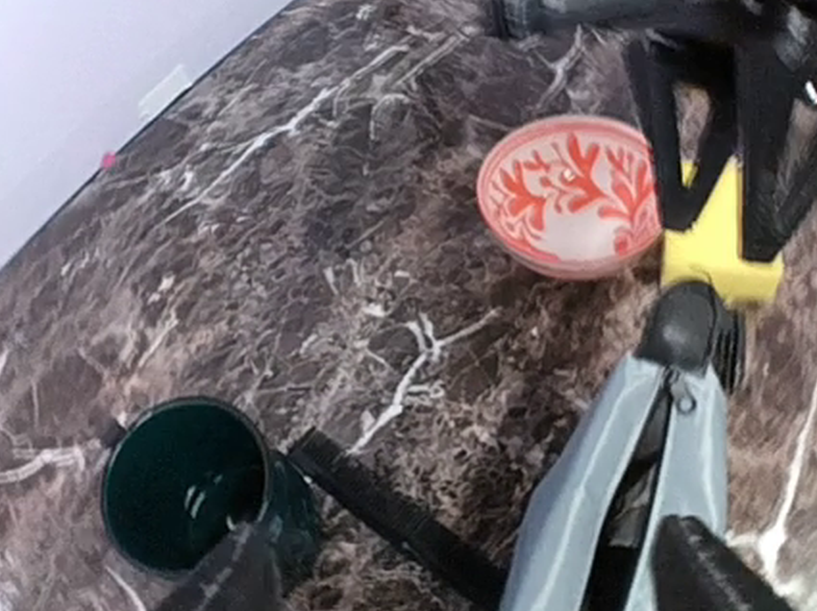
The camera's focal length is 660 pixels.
[request] If a pan meant to centre the red-and-white patterned plate at (566, 185) went the wrong way, which edge of the view would the red-and-white patterned plate at (566, 185) drift toward, left or right?
[reply] Right
[request] With col = 1 - int(2 * x / width), which index would the dark green cup get, column 1 or column 0?
[reply] Column 1
[request] If this photo were flipped horizontally, would the dark green cup appear on the left or right side of the gripper?
[reply] Right
